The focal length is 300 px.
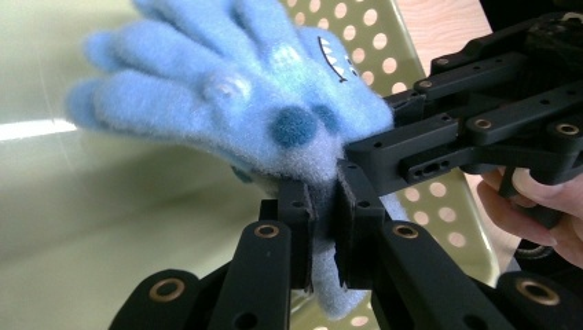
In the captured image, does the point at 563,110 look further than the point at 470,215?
No

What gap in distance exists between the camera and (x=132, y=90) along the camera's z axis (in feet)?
0.268

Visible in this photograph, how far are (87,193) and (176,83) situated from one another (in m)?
0.083

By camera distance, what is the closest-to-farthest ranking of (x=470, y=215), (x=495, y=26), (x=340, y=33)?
(x=470, y=215)
(x=340, y=33)
(x=495, y=26)

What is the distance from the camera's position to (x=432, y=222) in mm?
173

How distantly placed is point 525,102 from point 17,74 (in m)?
0.204

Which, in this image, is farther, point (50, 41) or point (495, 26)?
point (495, 26)

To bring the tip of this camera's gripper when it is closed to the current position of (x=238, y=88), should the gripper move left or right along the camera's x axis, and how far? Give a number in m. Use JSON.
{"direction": "left", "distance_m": 0.026}

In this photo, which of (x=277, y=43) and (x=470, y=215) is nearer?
(x=277, y=43)

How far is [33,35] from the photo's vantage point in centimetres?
13.3

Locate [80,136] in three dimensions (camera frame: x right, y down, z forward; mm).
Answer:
(-96, -13, 134)

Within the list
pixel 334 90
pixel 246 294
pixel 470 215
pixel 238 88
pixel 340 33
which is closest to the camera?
pixel 246 294

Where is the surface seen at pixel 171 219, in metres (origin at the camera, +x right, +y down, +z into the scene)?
(-0.060, 0.027, 0.149)

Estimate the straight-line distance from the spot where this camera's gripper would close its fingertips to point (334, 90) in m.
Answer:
0.037

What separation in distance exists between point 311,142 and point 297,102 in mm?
21

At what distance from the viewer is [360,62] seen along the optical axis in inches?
7.13

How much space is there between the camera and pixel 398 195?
18.4cm

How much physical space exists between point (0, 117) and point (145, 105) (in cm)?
8.7

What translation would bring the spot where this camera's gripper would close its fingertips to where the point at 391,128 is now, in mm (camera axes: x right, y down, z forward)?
(29, -22, 3)

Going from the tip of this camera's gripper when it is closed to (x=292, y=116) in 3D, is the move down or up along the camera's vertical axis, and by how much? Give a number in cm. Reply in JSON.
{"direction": "up", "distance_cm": 2.4}

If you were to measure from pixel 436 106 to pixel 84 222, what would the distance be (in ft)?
0.536

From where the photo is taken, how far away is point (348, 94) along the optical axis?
0.383 ft

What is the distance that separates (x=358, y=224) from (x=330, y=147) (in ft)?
0.130

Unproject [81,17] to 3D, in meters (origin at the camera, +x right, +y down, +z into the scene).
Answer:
(-0.104, -0.073, 0.146)

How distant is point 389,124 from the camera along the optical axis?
0.117 m

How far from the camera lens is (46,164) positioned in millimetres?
125

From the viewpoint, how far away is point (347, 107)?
114 mm
